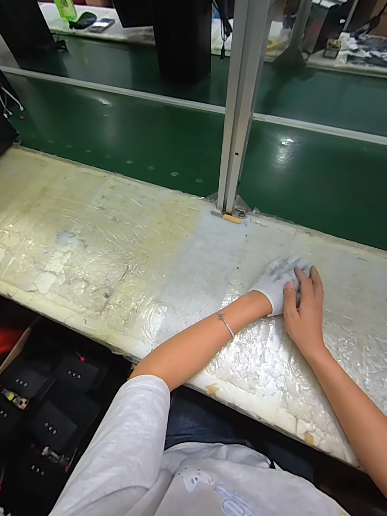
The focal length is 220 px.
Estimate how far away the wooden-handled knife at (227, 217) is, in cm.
55.1
